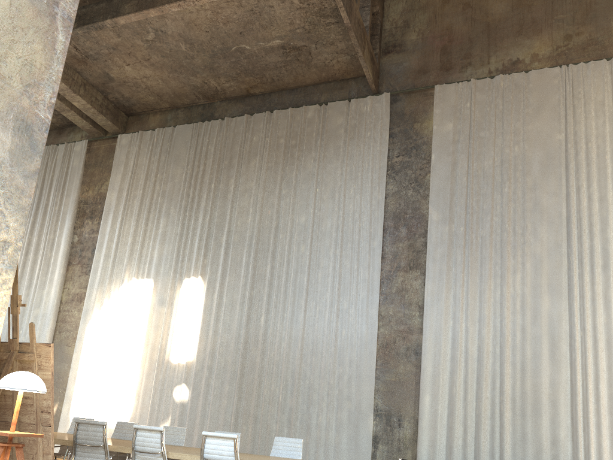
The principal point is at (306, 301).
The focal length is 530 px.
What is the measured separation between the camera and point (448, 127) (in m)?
11.1

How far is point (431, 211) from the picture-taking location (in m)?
10.7

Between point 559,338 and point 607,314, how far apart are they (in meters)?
0.88

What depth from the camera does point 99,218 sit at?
1432 centimetres

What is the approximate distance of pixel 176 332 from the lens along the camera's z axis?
12.2 meters

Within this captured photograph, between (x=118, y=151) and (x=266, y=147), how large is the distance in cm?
460

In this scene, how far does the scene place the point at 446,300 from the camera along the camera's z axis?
399 inches

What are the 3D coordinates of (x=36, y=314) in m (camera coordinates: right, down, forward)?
(-7.19, 0.36, 14.02)

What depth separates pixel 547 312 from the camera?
9452mm

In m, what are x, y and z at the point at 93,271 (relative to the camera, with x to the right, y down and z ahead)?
(-5.55, -0.78, 13.67)

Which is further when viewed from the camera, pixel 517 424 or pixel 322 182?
pixel 322 182

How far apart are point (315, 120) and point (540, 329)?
22.6 ft

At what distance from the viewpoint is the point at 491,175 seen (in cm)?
1045

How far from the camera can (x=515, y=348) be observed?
9.48m

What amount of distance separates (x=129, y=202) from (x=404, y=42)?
7.90m

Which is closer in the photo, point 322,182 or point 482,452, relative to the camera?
point 482,452

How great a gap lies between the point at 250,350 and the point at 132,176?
20.1 ft

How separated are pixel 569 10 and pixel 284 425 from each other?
10455mm

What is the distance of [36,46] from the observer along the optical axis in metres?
3.46

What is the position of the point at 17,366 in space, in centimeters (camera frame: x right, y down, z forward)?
(-203, 46, 369)

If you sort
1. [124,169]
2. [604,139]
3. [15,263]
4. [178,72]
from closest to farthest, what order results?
1. [15,263]
2. [604,139]
3. [178,72]
4. [124,169]

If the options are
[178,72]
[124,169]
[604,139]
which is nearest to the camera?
[604,139]

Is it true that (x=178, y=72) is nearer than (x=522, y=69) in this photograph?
No
